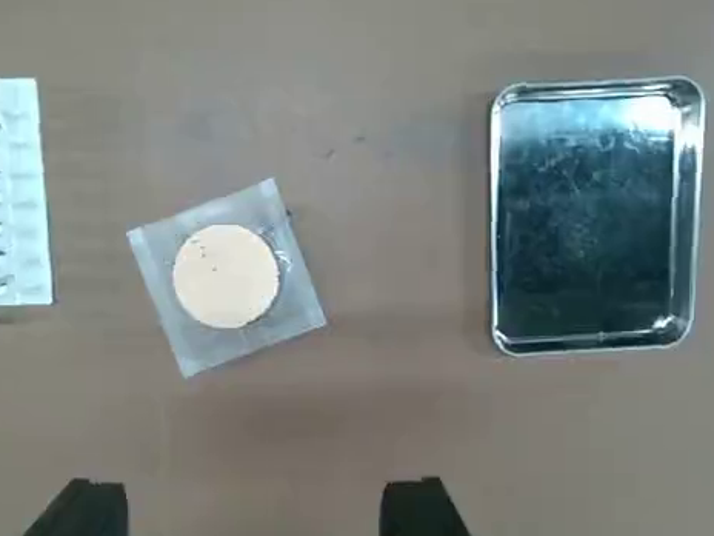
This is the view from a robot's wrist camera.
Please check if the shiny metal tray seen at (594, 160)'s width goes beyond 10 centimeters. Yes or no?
yes
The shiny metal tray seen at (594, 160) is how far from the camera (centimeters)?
58.3
